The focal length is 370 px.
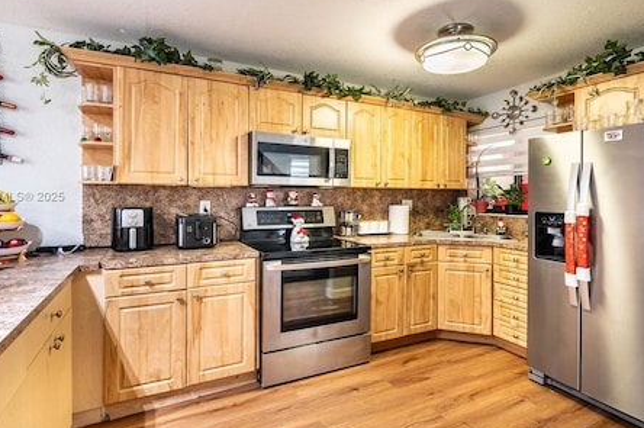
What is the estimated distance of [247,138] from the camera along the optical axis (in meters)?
3.03

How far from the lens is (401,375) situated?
2.86 m

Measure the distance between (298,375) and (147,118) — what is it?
7.04 ft

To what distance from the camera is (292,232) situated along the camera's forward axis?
333cm

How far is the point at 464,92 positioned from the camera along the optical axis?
409cm

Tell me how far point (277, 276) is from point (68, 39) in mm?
2312

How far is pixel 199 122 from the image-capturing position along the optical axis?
2855mm

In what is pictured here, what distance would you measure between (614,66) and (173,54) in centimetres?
315

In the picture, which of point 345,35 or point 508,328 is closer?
point 345,35

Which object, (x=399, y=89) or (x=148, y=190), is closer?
(x=148, y=190)

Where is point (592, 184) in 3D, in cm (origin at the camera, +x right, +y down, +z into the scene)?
(169, -18, 222)

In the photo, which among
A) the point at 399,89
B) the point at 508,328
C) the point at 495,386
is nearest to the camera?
the point at 495,386

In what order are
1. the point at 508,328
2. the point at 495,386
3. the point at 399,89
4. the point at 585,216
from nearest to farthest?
the point at 585,216, the point at 495,386, the point at 508,328, the point at 399,89

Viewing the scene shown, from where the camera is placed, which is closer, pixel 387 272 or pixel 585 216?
pixel 585 216

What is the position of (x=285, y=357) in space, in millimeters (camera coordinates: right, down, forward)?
(-254, 1025, 2752)

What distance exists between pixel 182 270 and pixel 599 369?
106 inches

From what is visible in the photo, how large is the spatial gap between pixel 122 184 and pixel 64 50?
97cm

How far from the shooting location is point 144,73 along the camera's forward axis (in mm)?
2673

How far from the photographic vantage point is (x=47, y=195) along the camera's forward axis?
9.06 feet

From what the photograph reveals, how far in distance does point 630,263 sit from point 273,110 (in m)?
2.67

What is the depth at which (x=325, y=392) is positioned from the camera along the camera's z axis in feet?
8.65

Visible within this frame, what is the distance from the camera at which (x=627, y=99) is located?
2.53 m

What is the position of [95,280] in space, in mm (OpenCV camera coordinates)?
(-1337, 389, 2317)
